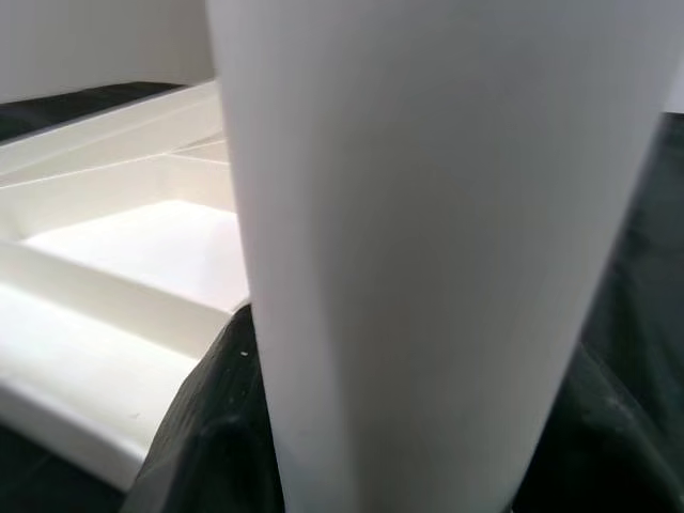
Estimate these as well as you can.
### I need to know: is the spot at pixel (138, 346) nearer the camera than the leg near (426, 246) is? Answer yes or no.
No

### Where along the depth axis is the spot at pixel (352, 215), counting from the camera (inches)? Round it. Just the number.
2

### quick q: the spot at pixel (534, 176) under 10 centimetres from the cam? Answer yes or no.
Yes

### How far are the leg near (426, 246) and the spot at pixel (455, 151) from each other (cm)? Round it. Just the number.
1

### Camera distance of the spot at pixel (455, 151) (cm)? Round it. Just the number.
4

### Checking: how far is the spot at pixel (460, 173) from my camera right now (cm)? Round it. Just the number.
5

